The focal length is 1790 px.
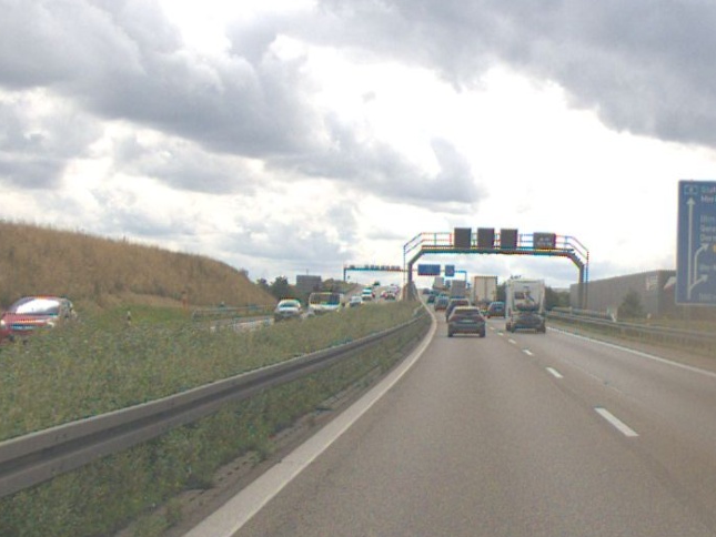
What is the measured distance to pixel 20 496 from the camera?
33.9 ft

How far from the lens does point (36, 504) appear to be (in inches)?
412

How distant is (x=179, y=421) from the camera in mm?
15614

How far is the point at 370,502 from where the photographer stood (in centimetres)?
1441

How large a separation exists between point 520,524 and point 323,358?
1762 cm

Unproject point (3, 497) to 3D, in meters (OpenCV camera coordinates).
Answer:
(-1.90, 1.18, 9.91)

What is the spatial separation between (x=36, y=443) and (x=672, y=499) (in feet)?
19.6

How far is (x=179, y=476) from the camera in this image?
15.2 meters

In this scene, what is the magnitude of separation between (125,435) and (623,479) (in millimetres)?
5047

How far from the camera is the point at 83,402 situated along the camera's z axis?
13.0 meters

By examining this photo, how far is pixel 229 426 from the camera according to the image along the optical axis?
1825 cm

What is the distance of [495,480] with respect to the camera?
16.0 metres

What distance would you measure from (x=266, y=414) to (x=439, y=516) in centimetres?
920

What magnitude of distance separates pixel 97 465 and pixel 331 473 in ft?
15.8

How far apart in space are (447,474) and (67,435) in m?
6.08

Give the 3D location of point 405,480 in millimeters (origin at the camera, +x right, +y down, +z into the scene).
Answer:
(432, 1822, 16147)

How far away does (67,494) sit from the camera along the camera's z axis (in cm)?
1114

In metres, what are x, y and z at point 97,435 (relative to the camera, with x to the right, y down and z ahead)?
(-1.75, 1.07, 12.29)
